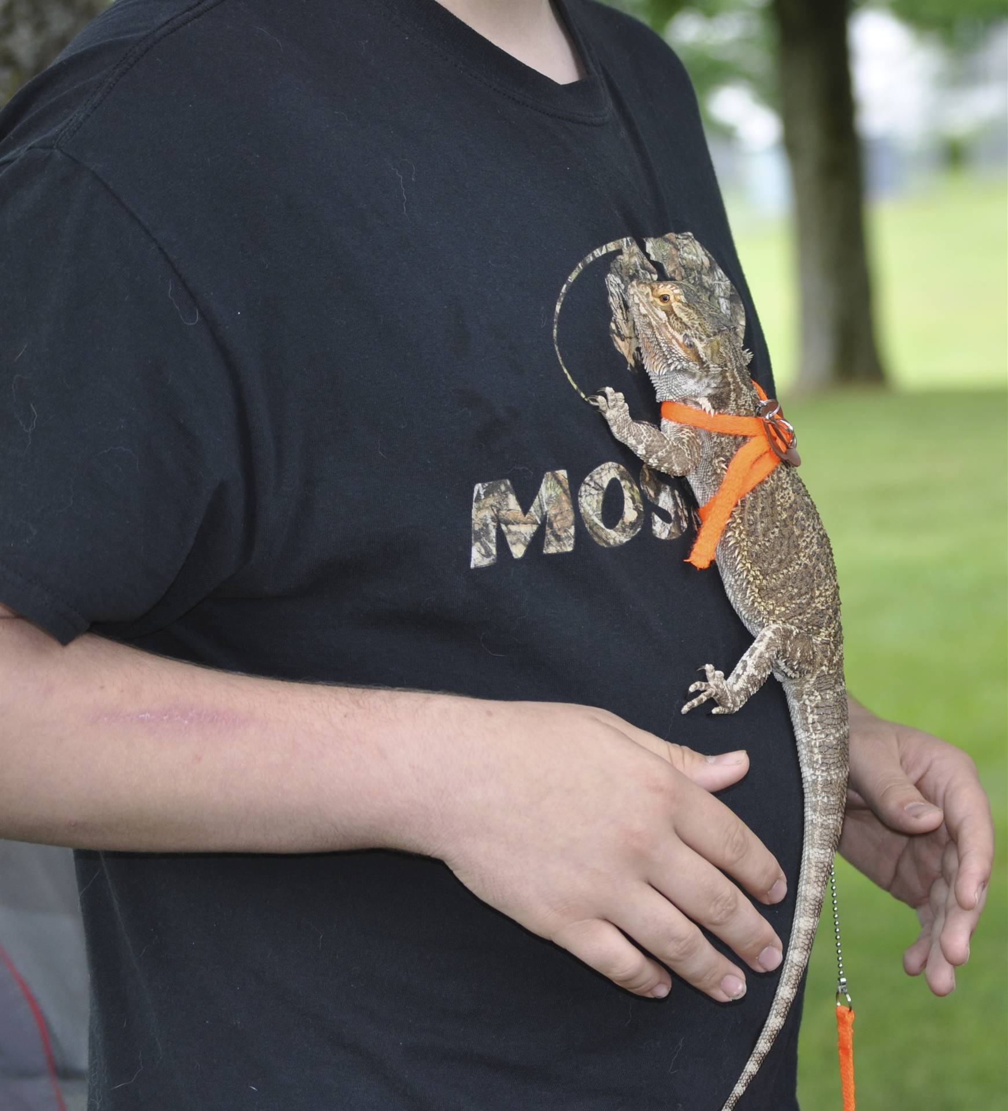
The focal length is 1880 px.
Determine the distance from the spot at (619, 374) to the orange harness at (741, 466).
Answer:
Approximately 8.2 cm.
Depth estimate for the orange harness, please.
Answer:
82.1 cm.
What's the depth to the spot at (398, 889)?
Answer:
The camera is 73.0 cm from the spot at (398, 889).
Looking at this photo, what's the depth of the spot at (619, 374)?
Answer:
The spot at (619, 374) sits about 77.4 cm away.
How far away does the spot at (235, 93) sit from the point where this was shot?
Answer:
The camera is 69.6 cm from the spot at (235, 93).
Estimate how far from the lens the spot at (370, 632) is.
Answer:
71.6 cm or so.
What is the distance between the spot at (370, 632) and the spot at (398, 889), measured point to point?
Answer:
10.2 cm or so.
